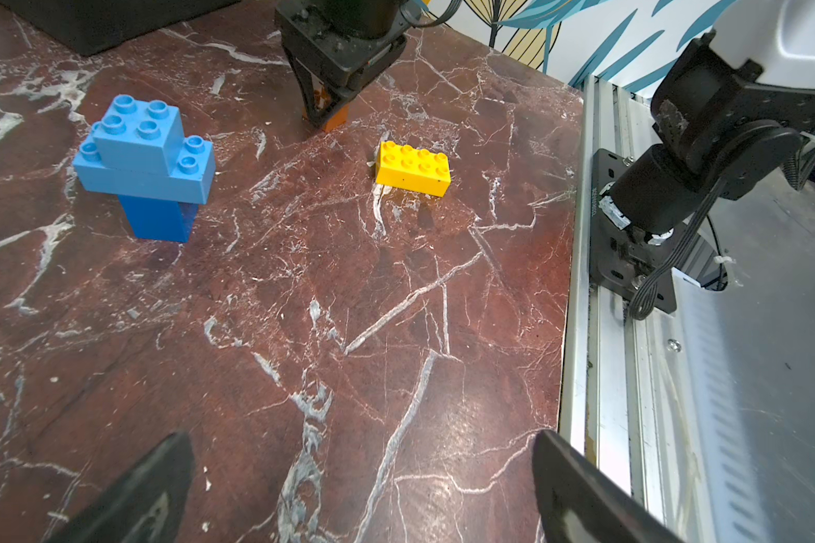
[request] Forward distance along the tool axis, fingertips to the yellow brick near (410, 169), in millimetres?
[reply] In the pointing direction, the distance still to close between the jaws and the yellow brick near (410, 169) is 235 mm.
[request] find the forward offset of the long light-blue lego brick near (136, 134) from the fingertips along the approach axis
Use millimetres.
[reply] Measured along the approach axis, the fingertips are short of the long light-blue lego brick near (136, 134) by 119 mm.
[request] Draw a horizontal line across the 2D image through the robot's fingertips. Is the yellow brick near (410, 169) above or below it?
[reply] In the 2D image, the yellow brick near (410, 169) is above the robot's fingertips.
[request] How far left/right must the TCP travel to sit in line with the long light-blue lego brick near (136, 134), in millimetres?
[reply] In the left-right direction, the long light-blue lego brick near (136, 134) is displaced from the claw by 112 mm to the left.
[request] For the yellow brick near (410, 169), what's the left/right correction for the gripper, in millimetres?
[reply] The arm's lateral step to align the jaws with the yellow brick near (410, 169) is 44 mm to the right.
